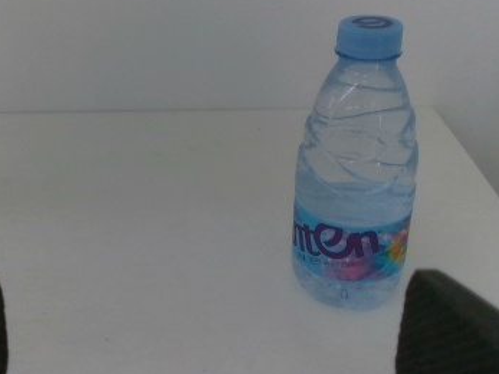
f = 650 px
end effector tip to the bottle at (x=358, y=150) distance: 23 cm.
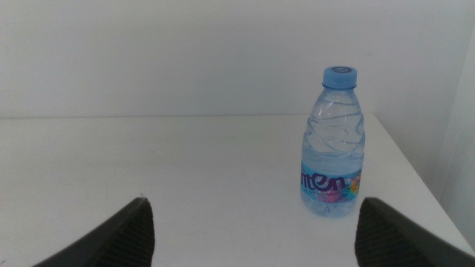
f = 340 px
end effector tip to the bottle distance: 23 cm.
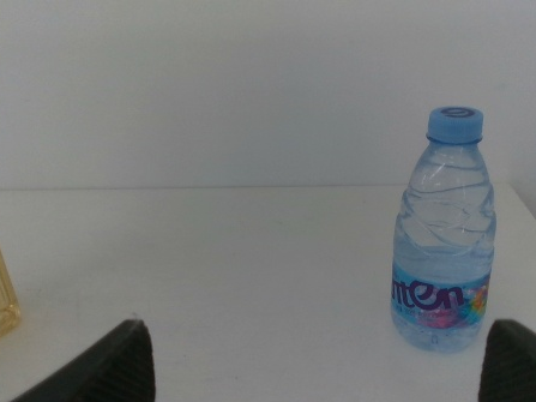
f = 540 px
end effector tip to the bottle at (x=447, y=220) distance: 23 cm.
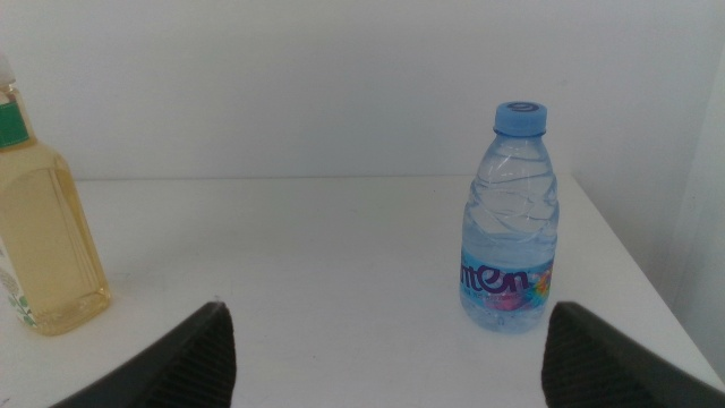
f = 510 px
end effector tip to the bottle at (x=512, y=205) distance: 23 cm.
